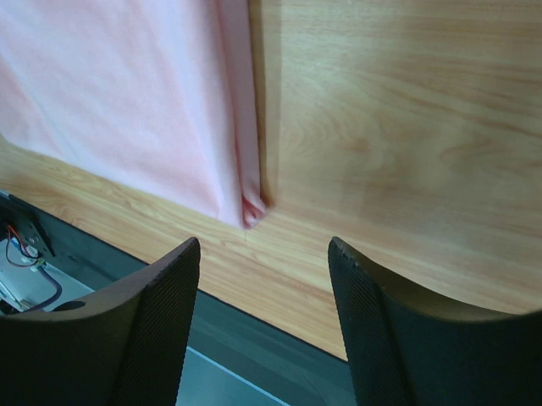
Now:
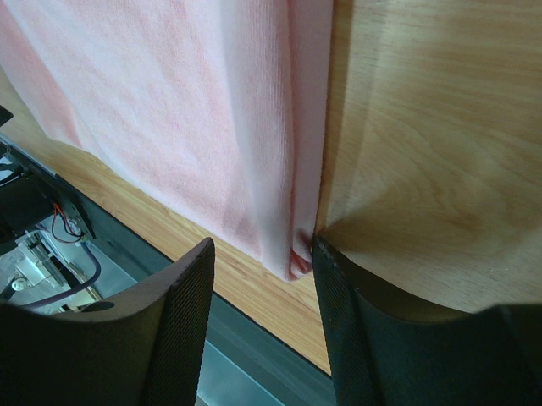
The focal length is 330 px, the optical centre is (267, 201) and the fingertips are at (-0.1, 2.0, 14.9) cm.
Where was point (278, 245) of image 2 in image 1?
[232, 197]
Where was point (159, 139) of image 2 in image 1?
[122, 122]
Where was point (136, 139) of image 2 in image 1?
[101, 127]
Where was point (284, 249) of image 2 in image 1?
[237, 199]
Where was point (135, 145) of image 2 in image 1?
[99, 132]
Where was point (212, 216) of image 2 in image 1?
[174, 185]
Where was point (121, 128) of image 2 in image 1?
[86, 119]
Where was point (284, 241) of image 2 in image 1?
[234, 190]
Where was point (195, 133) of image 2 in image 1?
[153, 111]
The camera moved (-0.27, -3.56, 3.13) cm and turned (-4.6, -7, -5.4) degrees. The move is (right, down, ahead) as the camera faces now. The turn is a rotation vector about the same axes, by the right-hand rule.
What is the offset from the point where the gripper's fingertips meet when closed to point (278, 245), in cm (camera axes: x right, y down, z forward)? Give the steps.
Same point in image 1: (232, 197)
Lens distortion: small
Corrected for the turn = (232, 197) rotated by (4.6, 7, 5.4) degrees = (274, 169)
Shift in y = 169 - 245 = -76 px
Pixels from centre = 169 - 201 = -32 px
Depth = (focal length × move down - pixels from centre × move ahead) / shift = (330 × (-3.56) - (-32) × 3.13) / (-76) = (-1174.8 - (-100.16)) / (-76) = -1074.64 / (-76) = 14.1 cm
Right of the camera = (x - centre x) × depth / focal length = (278 - 267) × 14.1 / 330 = 0.5 cm
Down from the camera = (y - centre y) × depth / focal length = (245 - 201) × 14.1 / 330 = 1.9 cm
Offset = (right, down, depth) - fingertips = (0.5, 1.9, 14.1) - (-0.1, 2.0, 14.9) = (0.6, -0.1, -0.8) cm
Is that point where the fingertips would close? yes
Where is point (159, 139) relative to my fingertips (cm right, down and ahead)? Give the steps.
Same point in image 1: (122, 122)
Lens distortion: small
Corrected for the turn = (122, 122) rotated by (4.6, 7, 5.4) degrees = (174, 86)
Shift in y = 86 - 139 = -53 px
Pixels from centre = 86 - 201 = -115 px
Depth = (focal length × move down - pixels from centre × move ahead) / shift = (330 × (-3.56) - (-115) × 3.13) / (-53) = (-1174.8 - (-359.95)) / (-53) = -814.85 / (-53) = 15.4 cm
Right of the camera = (x - centre x) × depth / focal length = (159 - 267) × 15.4 / 330 = -5.0 cm
Down from the camera = (y - centre y) × depth / focal length = (139 - 201) × 15.4 / 330 = -2.9 cm
Offset = (right, down, depth) - fingertips = (-5.0, -2.9, 15.4) - (-0.1, 2.0, 14.9) = (-4.9, -4.9, 0.5) cm
Is that point where the fingertips would close? no
